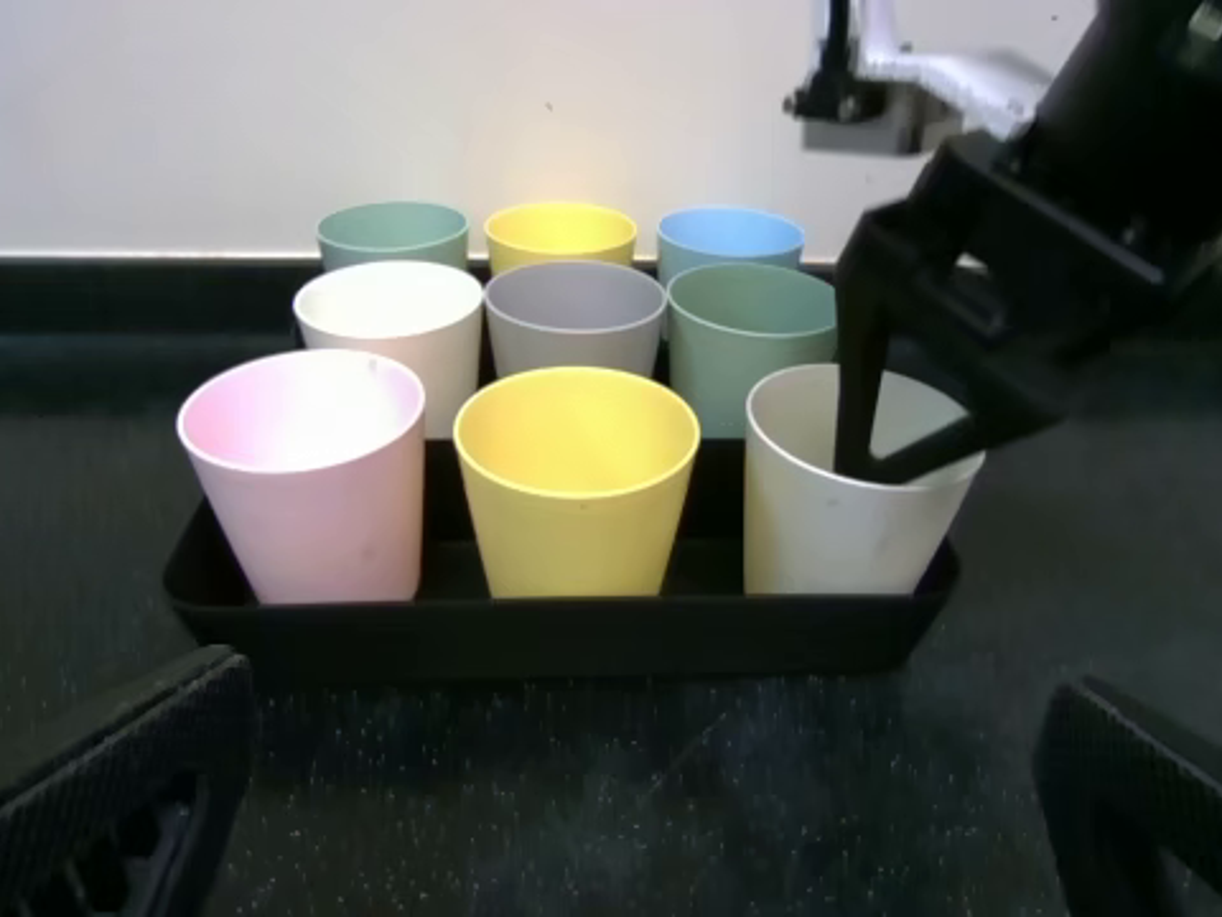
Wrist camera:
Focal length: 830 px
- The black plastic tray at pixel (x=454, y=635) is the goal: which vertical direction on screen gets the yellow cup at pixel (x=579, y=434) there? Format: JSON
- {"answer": "down"}
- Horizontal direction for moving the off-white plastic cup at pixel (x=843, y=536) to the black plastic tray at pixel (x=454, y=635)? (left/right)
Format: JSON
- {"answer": "left"}
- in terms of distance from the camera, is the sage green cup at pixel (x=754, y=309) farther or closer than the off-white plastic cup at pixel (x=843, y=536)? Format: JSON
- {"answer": "farther"}
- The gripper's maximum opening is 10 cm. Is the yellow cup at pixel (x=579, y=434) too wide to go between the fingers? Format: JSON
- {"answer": false}
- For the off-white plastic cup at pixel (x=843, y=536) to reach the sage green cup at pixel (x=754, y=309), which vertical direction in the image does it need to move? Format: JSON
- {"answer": "up"}
